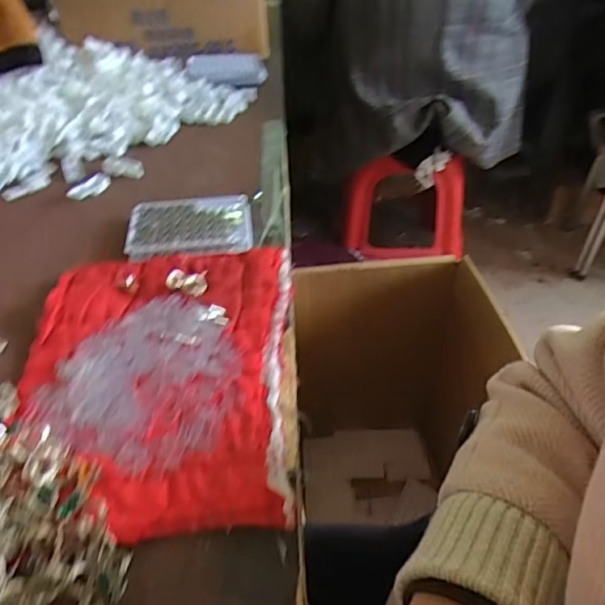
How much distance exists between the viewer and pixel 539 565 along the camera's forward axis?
0.257 metres

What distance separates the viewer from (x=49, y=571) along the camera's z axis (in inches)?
12.31

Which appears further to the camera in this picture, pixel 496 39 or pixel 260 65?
pixel 496 39

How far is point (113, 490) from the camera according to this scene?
365 millimetres

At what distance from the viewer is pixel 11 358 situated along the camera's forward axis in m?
0.468

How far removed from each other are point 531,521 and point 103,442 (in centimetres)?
29.0

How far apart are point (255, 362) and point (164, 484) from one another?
123 millimetres

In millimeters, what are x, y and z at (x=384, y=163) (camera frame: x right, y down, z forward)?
(201, -340, 1315)

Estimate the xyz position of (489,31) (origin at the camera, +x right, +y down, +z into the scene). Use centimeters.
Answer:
(39.9, -57.8, 114.3)

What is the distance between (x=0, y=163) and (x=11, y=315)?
12.11 inches

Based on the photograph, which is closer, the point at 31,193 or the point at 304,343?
the point at 31,193

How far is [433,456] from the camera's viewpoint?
46.66 inches

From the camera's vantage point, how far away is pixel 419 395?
1.143 m

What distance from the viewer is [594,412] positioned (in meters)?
0.299

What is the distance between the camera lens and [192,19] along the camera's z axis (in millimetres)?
1126

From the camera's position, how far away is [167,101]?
862 millimetres

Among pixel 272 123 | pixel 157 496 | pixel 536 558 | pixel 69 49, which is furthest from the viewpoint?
pixel 69 49

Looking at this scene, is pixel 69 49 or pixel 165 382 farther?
pixel 69 49

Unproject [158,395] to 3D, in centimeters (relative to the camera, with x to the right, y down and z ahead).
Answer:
(-11.6, 7.4, 43.0)

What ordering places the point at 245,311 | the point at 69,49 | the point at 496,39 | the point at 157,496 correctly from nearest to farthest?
the point at 157,496 → the point at 245,311 → the point at 69,49 → the point at 496,39

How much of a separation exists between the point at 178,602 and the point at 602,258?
6.814 ft

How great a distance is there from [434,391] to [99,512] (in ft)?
2.964

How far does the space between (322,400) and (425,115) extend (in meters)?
0.664
